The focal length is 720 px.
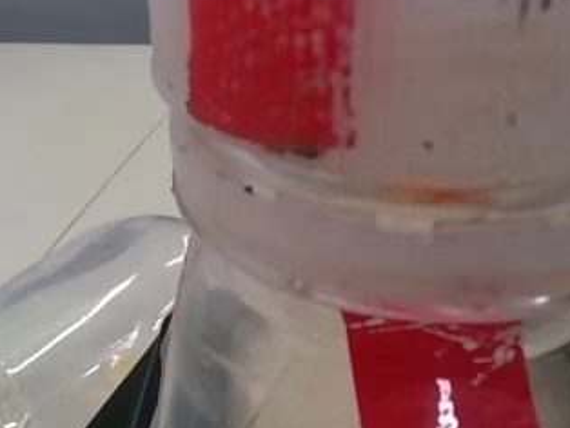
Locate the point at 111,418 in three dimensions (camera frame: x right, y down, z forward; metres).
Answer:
(-0.017, 0.020, 0.071)

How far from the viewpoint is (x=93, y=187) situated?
405 millimetres

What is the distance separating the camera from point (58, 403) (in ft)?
0.72

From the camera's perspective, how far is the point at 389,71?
0.06 meters

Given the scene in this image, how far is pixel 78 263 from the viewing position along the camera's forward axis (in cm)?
23.3

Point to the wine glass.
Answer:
(75,327)

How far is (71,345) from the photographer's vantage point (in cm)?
22.0

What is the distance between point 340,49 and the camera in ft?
0.20

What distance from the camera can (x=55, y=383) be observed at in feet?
0.71

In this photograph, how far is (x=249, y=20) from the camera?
6.4 centimetres
